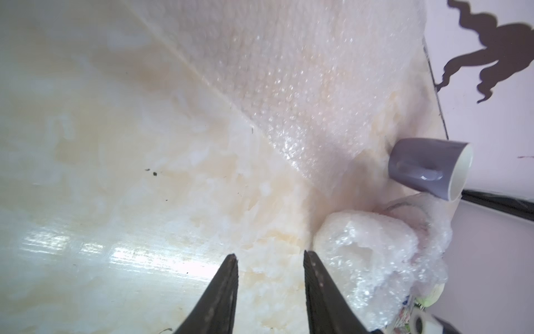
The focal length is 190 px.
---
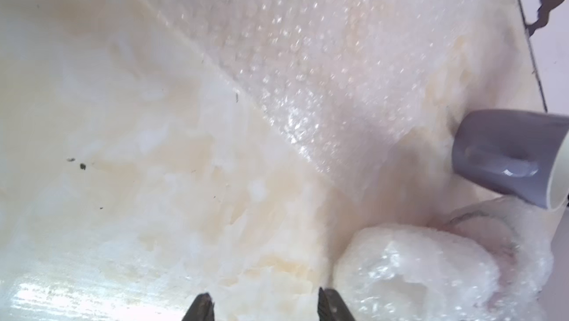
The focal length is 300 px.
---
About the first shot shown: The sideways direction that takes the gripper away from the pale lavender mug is left.
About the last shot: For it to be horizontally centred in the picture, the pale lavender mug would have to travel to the left.
